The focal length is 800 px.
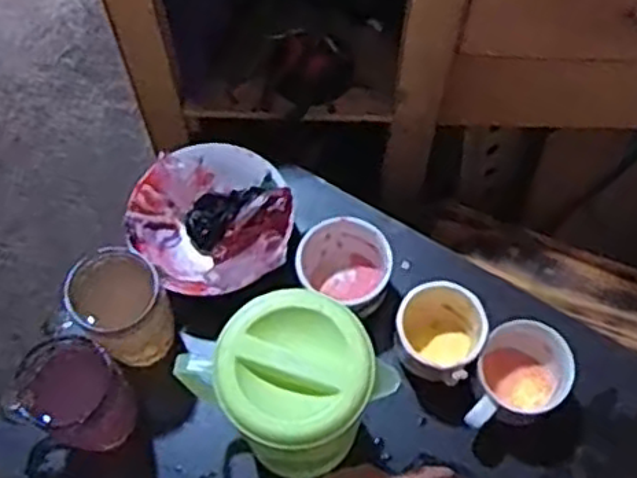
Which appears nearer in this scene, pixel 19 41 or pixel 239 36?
pixel 239 36

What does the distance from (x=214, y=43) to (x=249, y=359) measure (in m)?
0.460

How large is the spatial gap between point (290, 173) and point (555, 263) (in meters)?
0.315

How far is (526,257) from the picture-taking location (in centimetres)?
90.7

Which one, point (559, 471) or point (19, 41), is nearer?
point (559, 471)

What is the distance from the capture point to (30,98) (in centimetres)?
174.6

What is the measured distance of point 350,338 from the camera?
1.827ft

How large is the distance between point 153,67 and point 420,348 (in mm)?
396

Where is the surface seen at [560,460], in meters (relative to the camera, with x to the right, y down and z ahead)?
(0.217, 0.198, 0.714)

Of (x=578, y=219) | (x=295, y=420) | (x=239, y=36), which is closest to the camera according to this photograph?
(x=295, y=420)

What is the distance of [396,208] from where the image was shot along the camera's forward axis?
1048 mm

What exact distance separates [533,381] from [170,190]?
0.388 meters

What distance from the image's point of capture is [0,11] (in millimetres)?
1752

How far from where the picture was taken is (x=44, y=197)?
1651 millimetres

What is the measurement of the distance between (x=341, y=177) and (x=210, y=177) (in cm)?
32.8

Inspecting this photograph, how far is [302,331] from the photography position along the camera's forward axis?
56.1 centimetres

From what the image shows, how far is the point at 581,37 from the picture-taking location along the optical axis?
784 mm

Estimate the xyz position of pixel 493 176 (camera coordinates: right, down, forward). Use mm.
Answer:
(232, -83, 1060)

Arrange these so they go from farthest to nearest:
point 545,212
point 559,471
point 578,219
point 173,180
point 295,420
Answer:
point 578,219 > point 545,212 > point 173,180 > point 559,471 > point 295,420

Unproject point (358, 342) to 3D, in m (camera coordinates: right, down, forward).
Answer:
(0.028, 0.072, 0.559)

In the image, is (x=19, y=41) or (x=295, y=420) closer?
(x=295, y=420)

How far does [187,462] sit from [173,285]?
0.524 feet

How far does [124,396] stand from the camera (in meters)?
0.651
